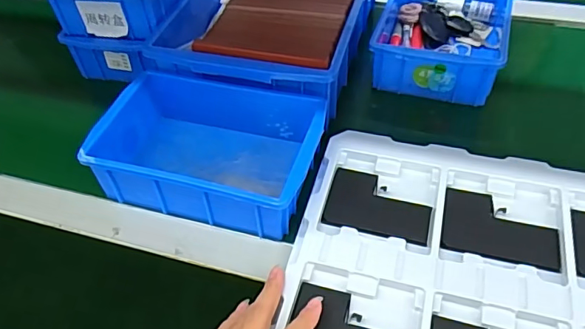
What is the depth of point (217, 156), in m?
0.45
